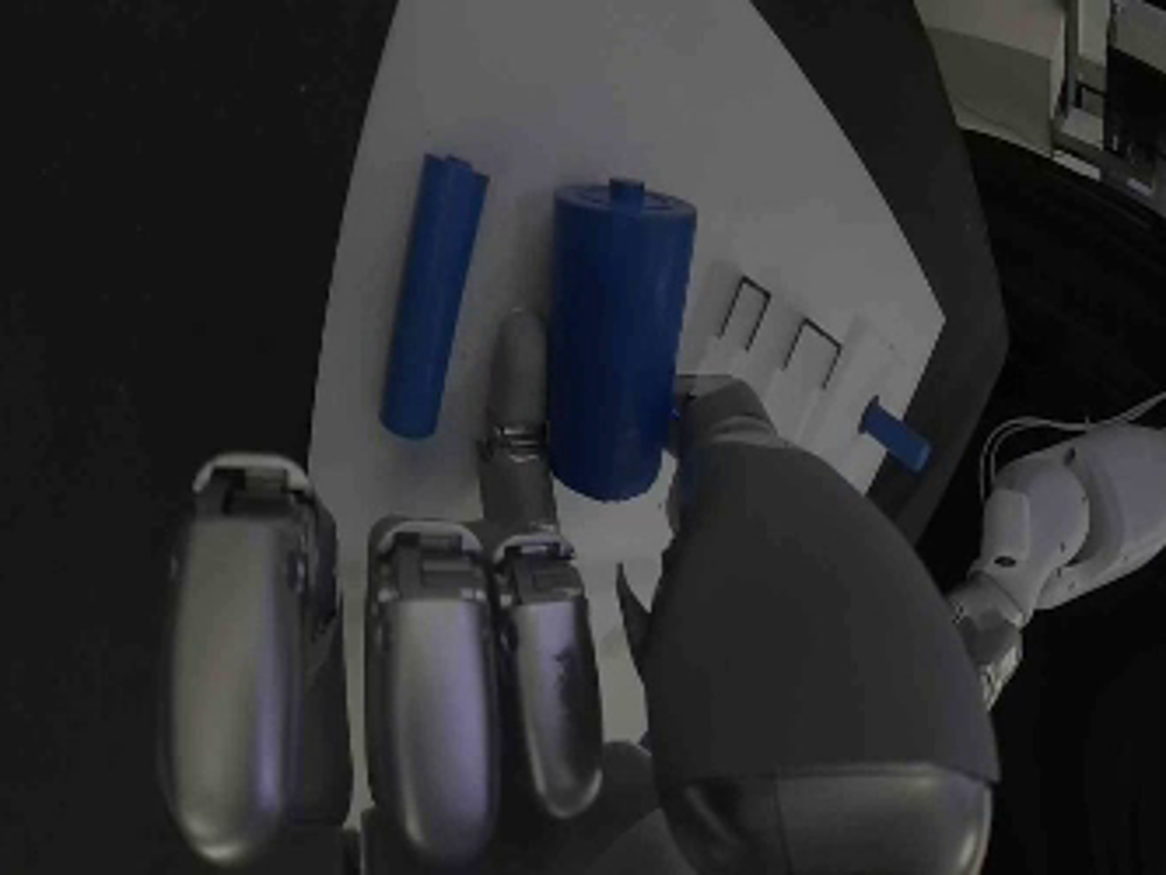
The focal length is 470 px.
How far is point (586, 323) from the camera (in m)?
0.108
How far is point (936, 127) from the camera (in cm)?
20.0
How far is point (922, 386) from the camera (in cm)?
34.2
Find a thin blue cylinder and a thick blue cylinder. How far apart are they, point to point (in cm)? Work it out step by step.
Thin blue cylinder: at (432, 288), depth ≈ 9.3 cm
Thick blue cylinder: at (618, 330), depth ≈ 10.7 cm
Gap across the image ≈ 4.0 cm
Depth gap = 10.7 - 9.3 = 1.4 cm
Straight-line distance = sqrt(gap across the image^2 + depth gap^2) = sqrt(4.0^2 + 1.4^2) = 4.2 cm
